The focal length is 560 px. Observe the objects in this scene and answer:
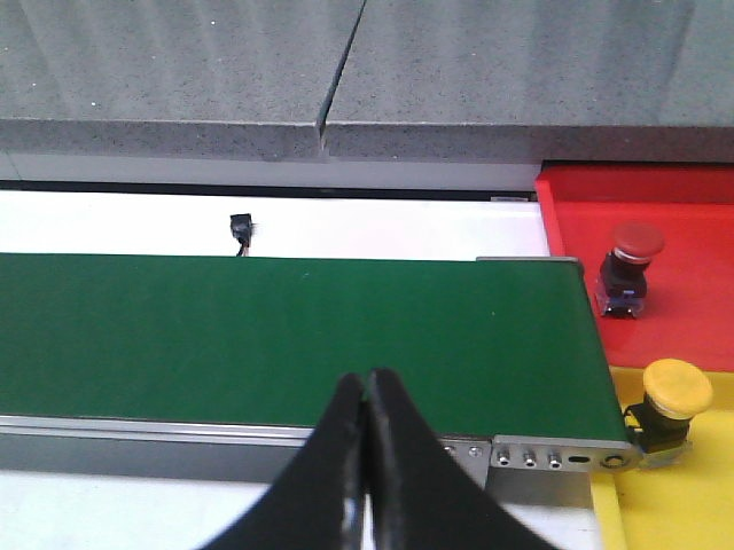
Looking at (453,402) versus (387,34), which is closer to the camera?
(453,402)

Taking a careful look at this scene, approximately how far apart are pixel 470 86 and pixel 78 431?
1.553ft

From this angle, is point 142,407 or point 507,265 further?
point 507,265

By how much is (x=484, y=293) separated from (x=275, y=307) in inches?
5.91

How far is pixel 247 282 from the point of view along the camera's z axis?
16.78 inches

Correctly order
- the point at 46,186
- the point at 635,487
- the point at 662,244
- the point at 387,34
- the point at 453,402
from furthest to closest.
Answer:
the point at 387,34
the point at 46,186
the point at 662,244
the point at 635,487
the point at 453,402

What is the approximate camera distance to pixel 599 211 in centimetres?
57.4

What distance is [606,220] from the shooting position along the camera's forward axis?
56.4 cm

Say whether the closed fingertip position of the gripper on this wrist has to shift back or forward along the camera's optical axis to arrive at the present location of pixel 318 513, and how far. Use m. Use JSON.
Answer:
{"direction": "back", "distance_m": 0.050}

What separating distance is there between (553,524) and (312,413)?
16.5 centimetres

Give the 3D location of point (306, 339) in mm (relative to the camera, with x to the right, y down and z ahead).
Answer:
(-38, 53, 382)

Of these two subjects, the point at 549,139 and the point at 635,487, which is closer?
the point at 635,487

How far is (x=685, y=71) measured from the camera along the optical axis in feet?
1.934

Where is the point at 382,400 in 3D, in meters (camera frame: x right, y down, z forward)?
(0.003, 0.024, 0.098)

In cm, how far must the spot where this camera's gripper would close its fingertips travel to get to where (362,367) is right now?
24.9

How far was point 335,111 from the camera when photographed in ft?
1.856

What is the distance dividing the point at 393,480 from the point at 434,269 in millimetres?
354

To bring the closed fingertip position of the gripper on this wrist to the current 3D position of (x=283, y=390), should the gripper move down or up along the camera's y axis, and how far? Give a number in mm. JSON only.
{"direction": "down", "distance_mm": 48}

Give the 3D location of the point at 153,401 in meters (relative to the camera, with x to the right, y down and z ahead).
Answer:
(-0.130, 0.087, 0.352)

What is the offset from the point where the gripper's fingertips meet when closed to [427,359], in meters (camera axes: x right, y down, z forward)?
(0.038, 0.031, 0.249)

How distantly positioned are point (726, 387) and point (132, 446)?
1.313ft

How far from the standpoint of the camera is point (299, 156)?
0.577m

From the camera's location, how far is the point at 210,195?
637mm

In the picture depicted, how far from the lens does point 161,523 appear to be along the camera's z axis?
1.207 feet

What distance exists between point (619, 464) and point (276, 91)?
0.474 meters

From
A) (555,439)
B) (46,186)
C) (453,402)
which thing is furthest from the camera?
(46,186)

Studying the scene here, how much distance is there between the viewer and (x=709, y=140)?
0.517 m
